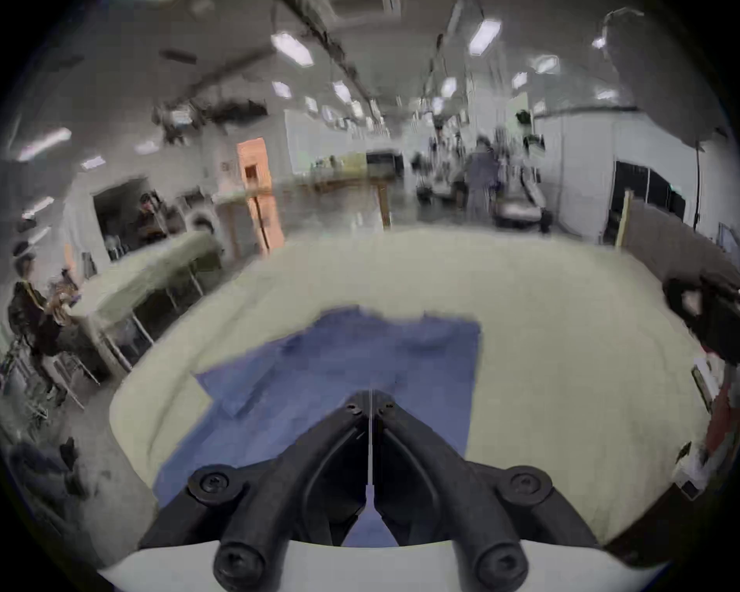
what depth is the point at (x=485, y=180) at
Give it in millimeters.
2447 millimeters
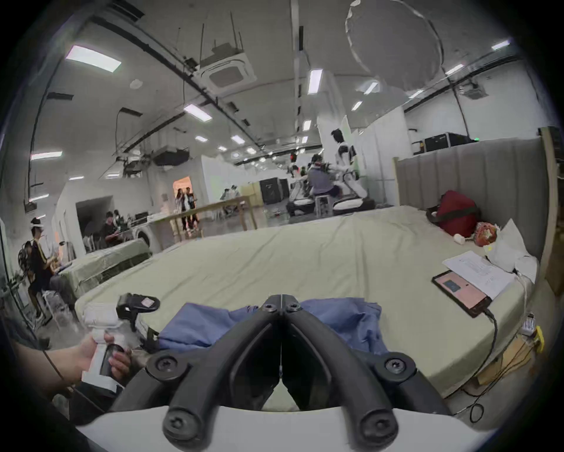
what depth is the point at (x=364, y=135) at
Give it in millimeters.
3181 millimeters
